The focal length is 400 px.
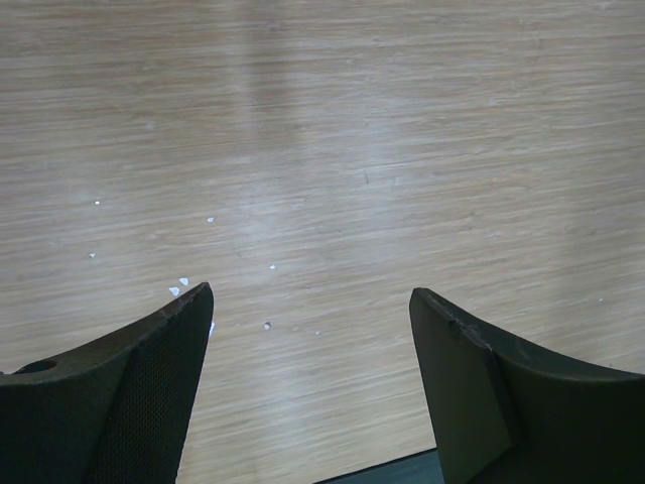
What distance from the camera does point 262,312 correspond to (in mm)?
319

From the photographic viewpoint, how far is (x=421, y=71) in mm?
275

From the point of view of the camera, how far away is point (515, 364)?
74mm

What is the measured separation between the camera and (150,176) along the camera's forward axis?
0.840 ft

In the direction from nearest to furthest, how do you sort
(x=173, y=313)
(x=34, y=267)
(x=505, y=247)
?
(x=173, y=313), (x=34, y=267), (x=505, y=247)

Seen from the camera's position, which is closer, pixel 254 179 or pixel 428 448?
pixel 254 179

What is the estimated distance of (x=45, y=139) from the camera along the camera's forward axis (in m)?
0.232

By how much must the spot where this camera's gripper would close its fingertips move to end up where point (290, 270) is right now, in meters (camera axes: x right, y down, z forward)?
(-0.022, 0.003, 0.162)

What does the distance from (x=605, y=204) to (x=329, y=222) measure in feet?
0.893

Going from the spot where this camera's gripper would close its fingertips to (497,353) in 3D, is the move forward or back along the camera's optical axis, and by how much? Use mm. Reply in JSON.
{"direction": "back", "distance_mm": 67}

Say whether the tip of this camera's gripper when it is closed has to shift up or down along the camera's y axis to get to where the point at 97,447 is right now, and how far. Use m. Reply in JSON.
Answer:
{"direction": "down", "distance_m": 0.018}

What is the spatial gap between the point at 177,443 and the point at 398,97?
250 millimetres

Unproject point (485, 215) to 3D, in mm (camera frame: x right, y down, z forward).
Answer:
(139, -25, 339)

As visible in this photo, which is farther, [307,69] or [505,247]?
[505,247]

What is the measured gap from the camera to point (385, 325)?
1.177 feet

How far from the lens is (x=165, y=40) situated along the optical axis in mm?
228

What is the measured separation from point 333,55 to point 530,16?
0.489 feet

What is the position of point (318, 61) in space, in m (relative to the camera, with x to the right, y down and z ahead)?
(-0.003, -0.118, 0.255)

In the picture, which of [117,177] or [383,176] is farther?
[383,176]

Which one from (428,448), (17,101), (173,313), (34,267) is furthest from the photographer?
(428,448)

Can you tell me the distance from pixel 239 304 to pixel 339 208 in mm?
108

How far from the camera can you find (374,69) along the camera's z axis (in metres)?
0.266

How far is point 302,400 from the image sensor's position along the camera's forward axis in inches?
14.54

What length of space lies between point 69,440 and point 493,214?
1.118 feet

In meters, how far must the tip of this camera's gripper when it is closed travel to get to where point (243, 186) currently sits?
0.148

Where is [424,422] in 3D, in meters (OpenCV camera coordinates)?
(0.111, 0.195, 0.430)

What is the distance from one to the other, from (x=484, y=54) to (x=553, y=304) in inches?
10.43
